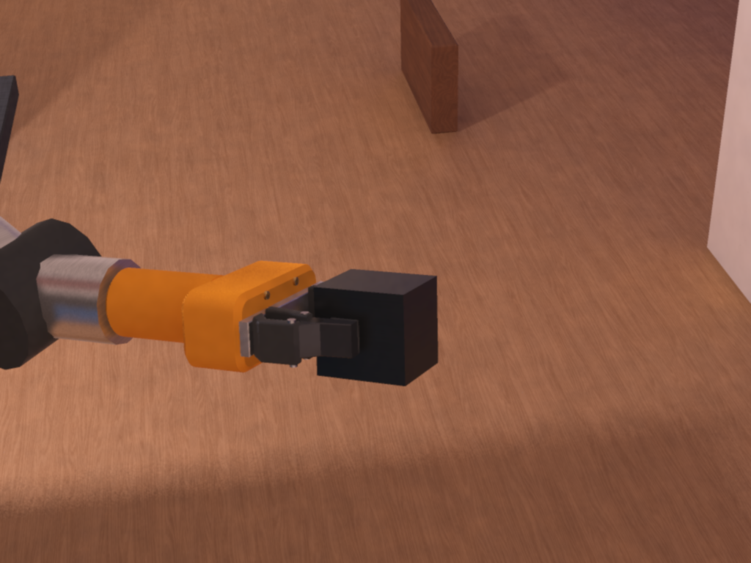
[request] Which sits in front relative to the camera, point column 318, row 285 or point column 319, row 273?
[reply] point column 318, row 285
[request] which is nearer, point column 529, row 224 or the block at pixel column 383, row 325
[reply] block at pixel column 383, row 325
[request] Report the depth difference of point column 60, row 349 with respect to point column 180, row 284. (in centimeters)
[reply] 163
